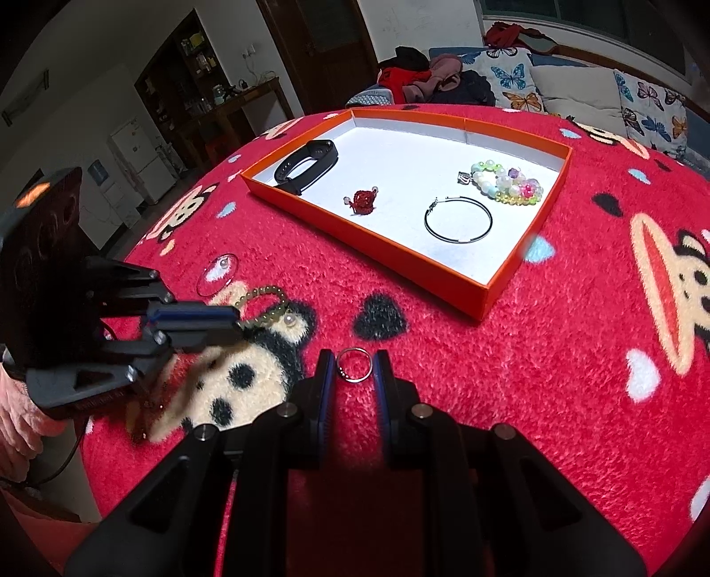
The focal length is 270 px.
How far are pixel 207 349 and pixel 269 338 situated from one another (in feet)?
0.174

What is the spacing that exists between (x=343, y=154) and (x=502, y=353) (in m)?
0.271

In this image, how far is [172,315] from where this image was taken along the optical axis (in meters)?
0.131

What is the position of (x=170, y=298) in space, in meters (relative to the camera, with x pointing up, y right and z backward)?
(-0.005, -0.115, -0.140)

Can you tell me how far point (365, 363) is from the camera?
13.6cm

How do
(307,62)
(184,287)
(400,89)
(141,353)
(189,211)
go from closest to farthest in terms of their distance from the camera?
(141,353), (184,287), (189,211), (400,89), (307,62)

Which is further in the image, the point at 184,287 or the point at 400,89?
the point at 400,89

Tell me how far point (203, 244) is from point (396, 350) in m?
0.239

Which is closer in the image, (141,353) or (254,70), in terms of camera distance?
(141,353)

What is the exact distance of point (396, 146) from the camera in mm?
270

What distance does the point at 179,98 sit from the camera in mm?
2514

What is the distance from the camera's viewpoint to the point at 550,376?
0.103 m

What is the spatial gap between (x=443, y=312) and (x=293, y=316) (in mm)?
88

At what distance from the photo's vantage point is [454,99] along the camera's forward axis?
1047 millimetres

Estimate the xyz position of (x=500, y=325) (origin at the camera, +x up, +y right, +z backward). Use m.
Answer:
(-0.018, 0.076, -0.128)

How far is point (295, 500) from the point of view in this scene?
99 millimetres

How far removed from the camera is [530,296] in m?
0.132

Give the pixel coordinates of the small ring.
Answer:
(354, 365)
